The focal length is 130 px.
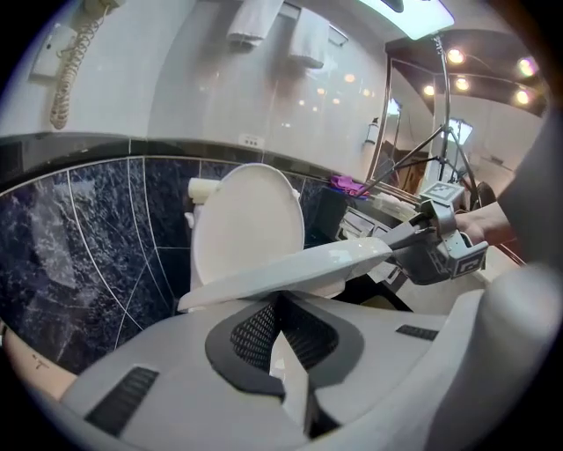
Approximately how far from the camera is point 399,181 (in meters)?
0.684

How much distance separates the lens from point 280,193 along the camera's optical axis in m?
0.400

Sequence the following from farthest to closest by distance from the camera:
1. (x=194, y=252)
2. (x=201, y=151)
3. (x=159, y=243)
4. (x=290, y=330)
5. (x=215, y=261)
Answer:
(x=159, y=243) > (x=201, y=151) > (x=215, y=261) > (x=194, y=252) > (x=290, y=330)

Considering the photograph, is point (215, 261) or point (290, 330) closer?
point (290, 330)

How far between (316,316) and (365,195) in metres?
0.721

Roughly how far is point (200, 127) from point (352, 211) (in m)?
0.680

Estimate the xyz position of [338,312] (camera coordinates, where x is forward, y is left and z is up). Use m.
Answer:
(0.068, -0.036, -0.053)

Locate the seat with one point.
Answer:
(290, 269)

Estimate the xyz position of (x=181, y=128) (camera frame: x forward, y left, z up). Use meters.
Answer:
(0.350, 0.345, 0.344)

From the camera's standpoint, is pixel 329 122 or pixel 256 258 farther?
pixel 329 122

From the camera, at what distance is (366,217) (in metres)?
0.460

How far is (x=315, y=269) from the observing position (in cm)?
9.3

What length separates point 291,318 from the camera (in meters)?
0.089

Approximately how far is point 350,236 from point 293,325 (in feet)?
1.631

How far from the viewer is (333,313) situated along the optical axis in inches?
2.66

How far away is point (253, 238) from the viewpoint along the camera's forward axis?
1.318 ft

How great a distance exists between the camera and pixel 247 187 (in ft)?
1.179

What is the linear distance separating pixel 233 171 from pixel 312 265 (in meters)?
0.320
